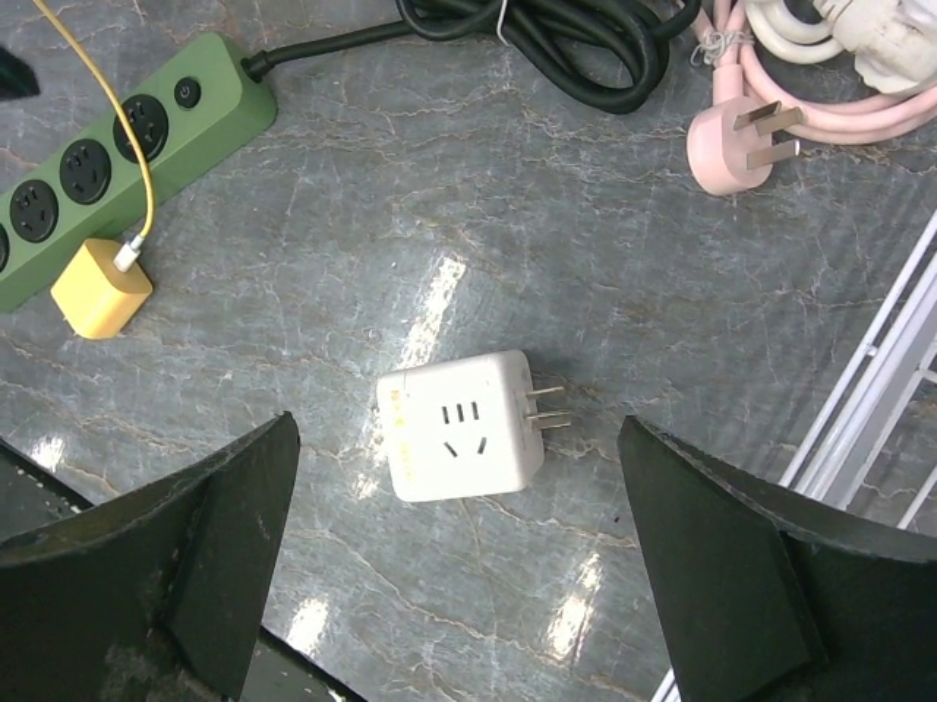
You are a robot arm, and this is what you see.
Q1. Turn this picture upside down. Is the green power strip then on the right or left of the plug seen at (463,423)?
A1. right

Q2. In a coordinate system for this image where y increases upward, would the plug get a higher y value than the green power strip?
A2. no

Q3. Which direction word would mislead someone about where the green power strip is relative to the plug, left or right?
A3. right

